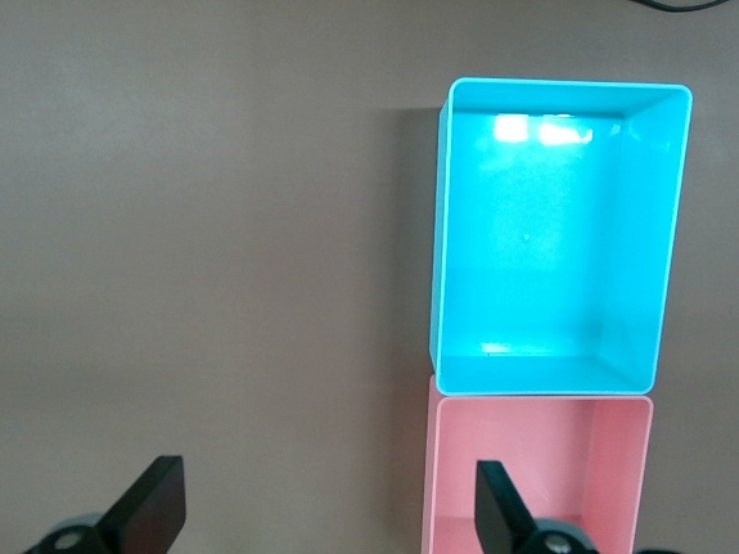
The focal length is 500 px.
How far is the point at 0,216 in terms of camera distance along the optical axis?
1.883 ft

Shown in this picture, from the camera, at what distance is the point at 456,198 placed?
595 mm

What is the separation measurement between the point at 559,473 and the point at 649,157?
41.4cm

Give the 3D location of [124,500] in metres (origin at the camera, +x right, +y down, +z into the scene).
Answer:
(-0.061, 0.056, 0.121)

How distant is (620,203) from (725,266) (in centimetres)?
16.8

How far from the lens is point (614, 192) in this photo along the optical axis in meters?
0.603

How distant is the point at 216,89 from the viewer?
562mm

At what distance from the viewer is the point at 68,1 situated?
1.774 ft

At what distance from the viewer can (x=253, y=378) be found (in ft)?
2.036

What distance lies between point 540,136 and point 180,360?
1.681 ft

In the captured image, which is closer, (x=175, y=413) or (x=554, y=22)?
(x=554, y=22)

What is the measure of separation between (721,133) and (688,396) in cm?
33.6

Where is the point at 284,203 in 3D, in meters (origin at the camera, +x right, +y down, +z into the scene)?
(-0.100, -0.086, 0.587)

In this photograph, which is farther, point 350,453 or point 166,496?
point 350,453

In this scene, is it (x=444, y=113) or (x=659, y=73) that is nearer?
(x=444, y=113)

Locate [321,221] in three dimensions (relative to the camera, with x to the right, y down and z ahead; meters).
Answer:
(-0.056, -0.065, 0.593)

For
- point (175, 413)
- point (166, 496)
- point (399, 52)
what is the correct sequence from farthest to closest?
point (175, 413), point (399, 52), point (166, 496)

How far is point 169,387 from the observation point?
2.025ft

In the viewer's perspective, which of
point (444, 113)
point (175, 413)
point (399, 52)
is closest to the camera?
point (444, 113)

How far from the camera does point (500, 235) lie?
0.605m

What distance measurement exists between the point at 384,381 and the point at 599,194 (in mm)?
348

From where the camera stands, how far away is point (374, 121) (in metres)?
0.576

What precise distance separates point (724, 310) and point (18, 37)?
2.946 ft
